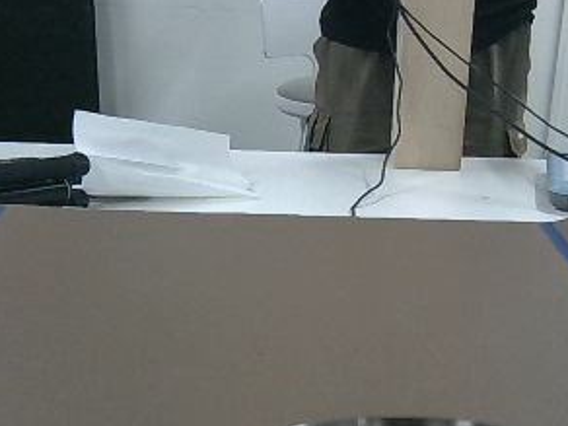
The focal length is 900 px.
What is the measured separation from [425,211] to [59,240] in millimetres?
554

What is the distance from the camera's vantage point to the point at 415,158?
49.59 inches

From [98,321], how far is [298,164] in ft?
2.655

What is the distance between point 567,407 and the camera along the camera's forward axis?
1.301ft

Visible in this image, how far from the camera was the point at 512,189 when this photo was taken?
117.4 cm

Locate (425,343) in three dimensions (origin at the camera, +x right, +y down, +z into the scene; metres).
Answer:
(0.073, 0.067, 0.462)

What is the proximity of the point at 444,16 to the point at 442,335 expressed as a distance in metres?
0.808

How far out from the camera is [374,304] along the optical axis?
51.5cm

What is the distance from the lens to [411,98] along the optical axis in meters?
1.237

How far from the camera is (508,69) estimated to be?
66.35 inches

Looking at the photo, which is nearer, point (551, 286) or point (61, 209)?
point (551, 286)

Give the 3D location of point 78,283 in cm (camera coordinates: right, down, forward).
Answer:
(-12.1, 4.2, 54.0)

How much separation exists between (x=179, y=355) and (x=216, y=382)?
35mm

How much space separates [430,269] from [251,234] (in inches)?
5.32

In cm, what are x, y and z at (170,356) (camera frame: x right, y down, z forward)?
(-5.6, 7.1, 44.5)

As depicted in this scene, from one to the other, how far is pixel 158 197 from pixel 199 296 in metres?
0.559

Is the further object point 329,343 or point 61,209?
point 61,209

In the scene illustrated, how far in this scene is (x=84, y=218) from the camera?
66.7 centimetres

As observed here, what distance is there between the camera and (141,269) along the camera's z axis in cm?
56.3

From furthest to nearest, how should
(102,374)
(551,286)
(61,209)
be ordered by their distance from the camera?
(61,209) > (551,286) > (102,374)

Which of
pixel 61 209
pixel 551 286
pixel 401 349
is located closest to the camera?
pixel 401 349

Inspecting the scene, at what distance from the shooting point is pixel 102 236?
0.626 metres

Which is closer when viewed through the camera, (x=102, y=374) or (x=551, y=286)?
(x=102, y=374)
